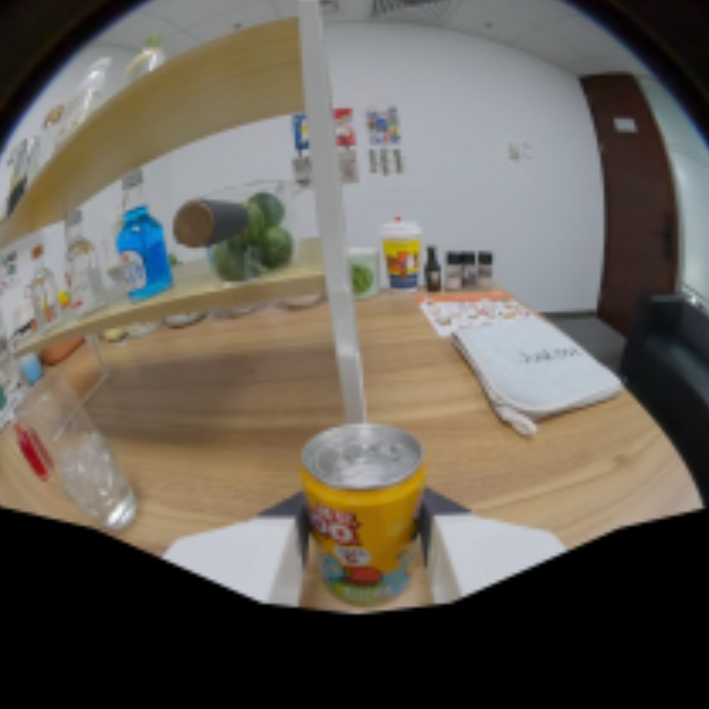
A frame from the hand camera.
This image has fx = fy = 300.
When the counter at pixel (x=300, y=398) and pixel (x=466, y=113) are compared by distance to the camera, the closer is the counter at pixel (x=300, y=398).
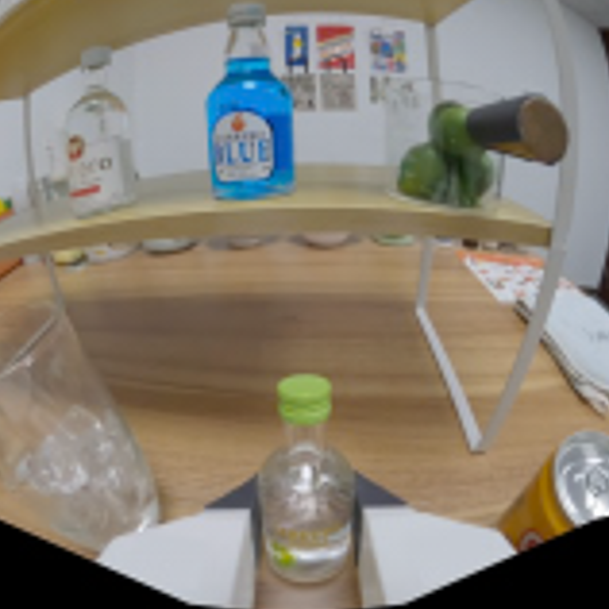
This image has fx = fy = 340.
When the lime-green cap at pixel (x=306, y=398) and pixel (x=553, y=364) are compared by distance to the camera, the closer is the lime-green cap at pixel (x=306, y=398).
